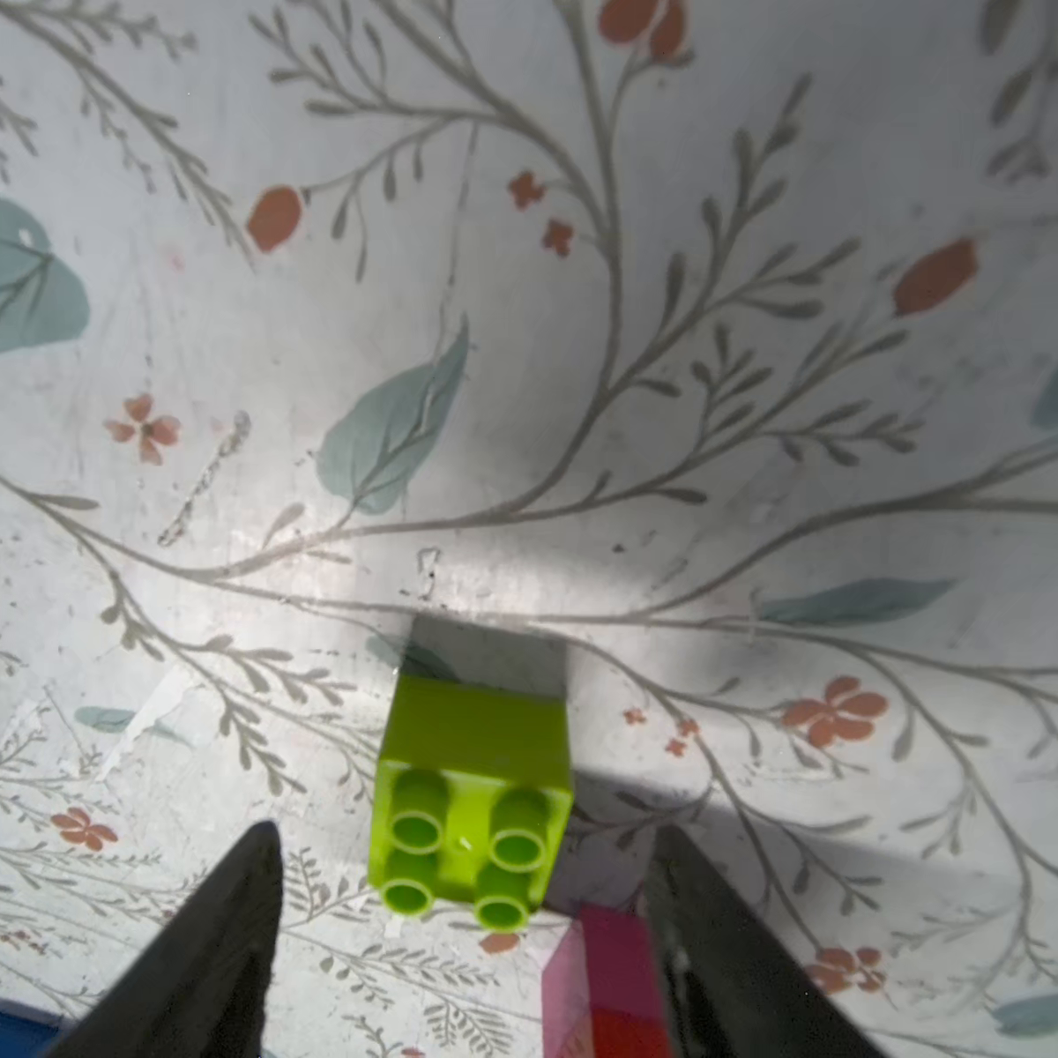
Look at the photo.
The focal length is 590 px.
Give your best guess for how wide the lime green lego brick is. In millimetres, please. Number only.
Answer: 32
